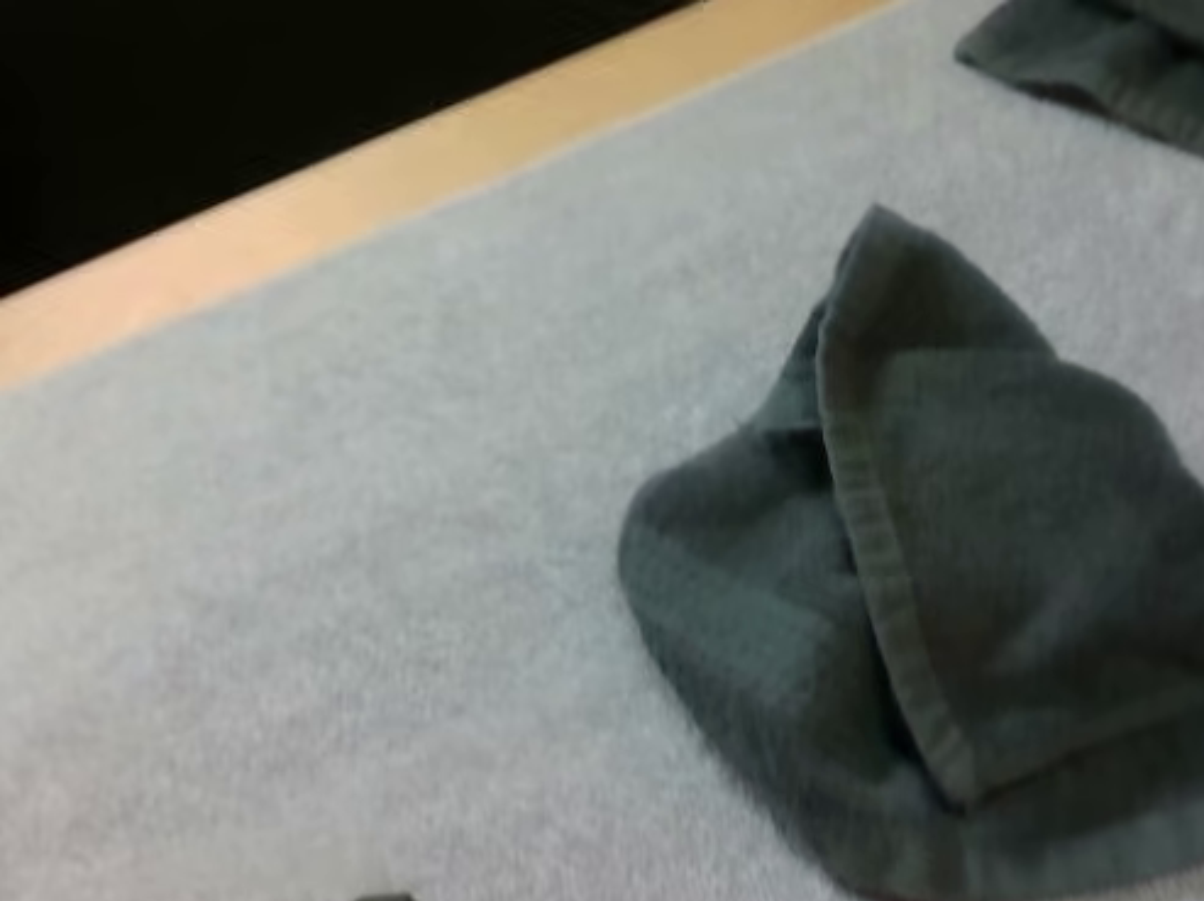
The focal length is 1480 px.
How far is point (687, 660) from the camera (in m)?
0.42
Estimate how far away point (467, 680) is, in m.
0.47
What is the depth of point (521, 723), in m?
0.46
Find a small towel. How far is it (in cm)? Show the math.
Location: (1002, 665)
Edge pixels: (842, 883), (1150, 413)
Size in pixels = √((1150 - 842)² + (883 - 413)²) = 562 px
True size ≈ 15.4 cm
Depth = focal length · true size / size in pixels = 1480 · 15.4 / 562 = 40.6 cm
